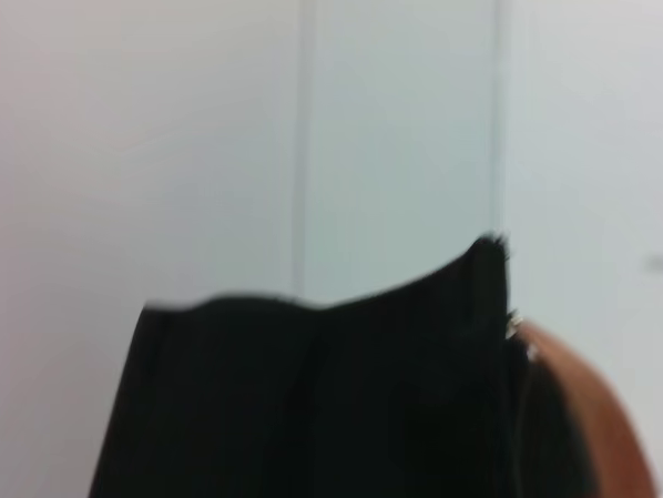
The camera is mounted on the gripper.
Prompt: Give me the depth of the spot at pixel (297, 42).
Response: I'd say 60.7 cm.

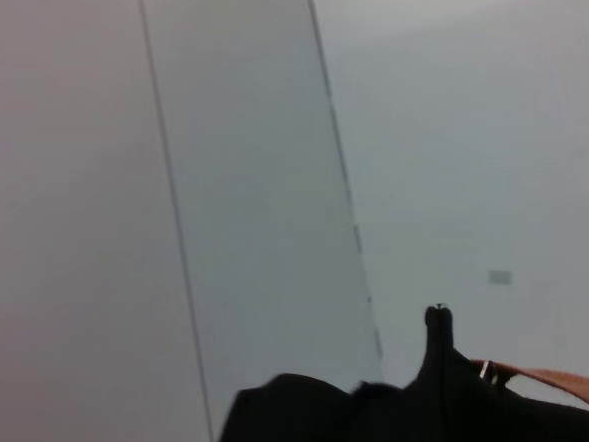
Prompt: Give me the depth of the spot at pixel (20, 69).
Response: I'd say 51.2 cm.

